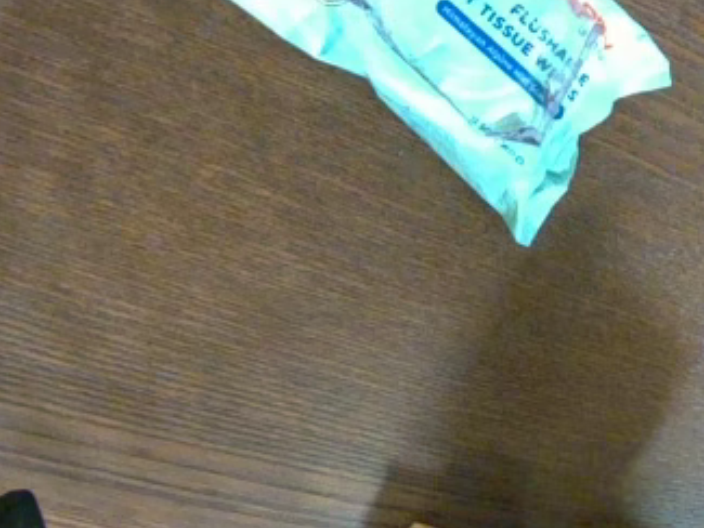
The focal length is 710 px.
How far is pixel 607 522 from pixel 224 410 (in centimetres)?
15.2

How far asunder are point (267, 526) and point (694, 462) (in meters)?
0.166

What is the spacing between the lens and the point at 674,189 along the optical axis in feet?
0.834

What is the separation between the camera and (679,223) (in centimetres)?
25.6

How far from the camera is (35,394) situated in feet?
0.748

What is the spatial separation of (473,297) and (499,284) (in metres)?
0.011

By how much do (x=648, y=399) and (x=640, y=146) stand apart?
0.096 metres

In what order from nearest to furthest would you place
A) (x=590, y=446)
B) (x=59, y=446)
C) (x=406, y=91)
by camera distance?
(x=406, y=91)
(x=59, y=446)
(x=590, y=446)

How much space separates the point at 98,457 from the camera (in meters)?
0.233

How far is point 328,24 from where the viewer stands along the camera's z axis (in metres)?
0.206

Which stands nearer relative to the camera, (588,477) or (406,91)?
(406,91)

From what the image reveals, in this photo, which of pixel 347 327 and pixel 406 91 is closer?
pixel 406 91

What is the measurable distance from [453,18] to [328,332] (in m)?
0.108

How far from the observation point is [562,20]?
202mm

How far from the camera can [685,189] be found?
10.04 inches

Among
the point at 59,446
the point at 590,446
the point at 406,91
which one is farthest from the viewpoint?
the point at 590,446

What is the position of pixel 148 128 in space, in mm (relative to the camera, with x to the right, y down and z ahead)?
(-63, -42, 226)

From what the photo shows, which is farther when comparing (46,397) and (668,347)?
(668,347)

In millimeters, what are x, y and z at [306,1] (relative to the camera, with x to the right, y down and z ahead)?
(-13, -75, 204)

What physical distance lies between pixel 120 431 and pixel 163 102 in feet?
0.350

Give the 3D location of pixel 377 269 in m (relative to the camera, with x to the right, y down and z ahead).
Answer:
(0.009, 0.002, 0.241)

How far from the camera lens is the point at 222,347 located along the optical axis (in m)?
0.235

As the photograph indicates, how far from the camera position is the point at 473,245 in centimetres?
24.5
